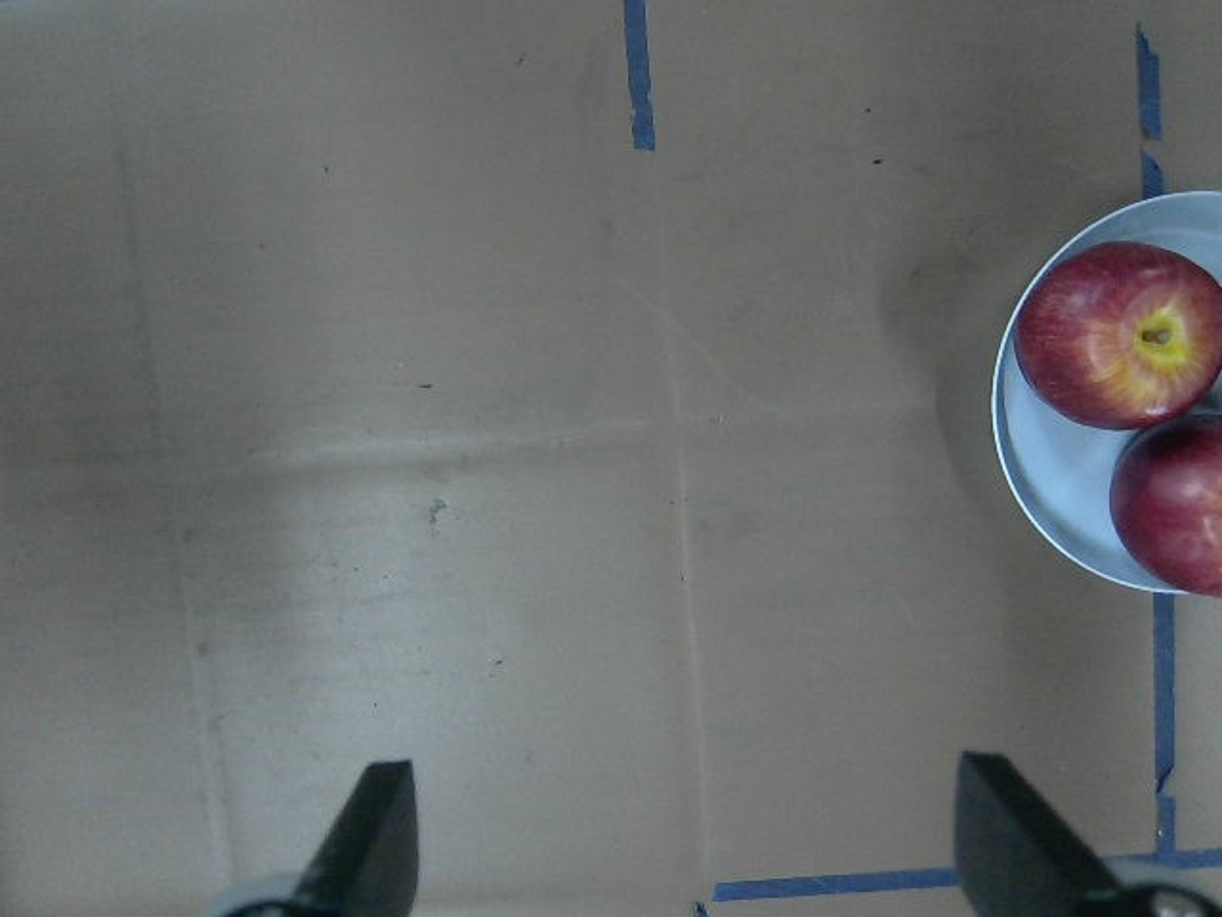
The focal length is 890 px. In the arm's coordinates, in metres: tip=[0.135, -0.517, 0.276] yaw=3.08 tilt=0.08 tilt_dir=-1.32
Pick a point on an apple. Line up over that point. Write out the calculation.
Apple: pixel (1117, 333)
Spot straight below the gripper: (656, 558)
Error right in the image ≈ 0.182 m
Error up in the image ≈ 0.097 m
Image right, in the arm's axes = (cos(yaw), sin(yaw)) = (cos(3.08), sin(3.08)) = (-0.998, 0.062)
Image up, in the arm's axes = (-sin(yaw), cos(yaw)) = (-0.062, -0.998)
Move = error right × image right + error up × image up = 0.182 × (-0.998, 0.062) + 0.097 × (-0.062, -0.998) = (-0.188, -0.086) m
Goal = tip + move = (0.135, -0.517) + (-0.188, -0.086) = (-0.053, -0.603) m
Distance to move = √((-0.188)² + (-0.086)²) = 0.207 m
Lined up to begin with (within 0.02 m)? 0.207 ≥ 0.02, so no
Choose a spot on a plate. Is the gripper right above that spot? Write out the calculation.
Plate: pixel (1058, 463)
Spot straight below the gripper: (656, 558)
Error right in the image ≈ 0.189 m
Error up in the image ≈ 0.044 m
Image right, in the arm's axes = (cos(yaw), sin(yaw)) = (cos(3.08), sin(3.08)) = (-0.998, 0.062)
Image up, in the arm's axes = (-sin(yaw), cos(yaw)) = (-0.062, -0.998)
Move = error right × image right + error up × image up = 0.189 × (-0.998, 0.062) + 0.044 × (-0.062, -0.998) = (-0.191, -0.032) m
Goal = tip + move = (0.135, -0.517) + (-0.191, -0.032) = (-0.056, -0.549) m
Distance to move = √((-0.191)² + (-0.032)²) = 0.194 m
Lined up (within 0.02 m)? 0.194 ≥ 0.02, so no
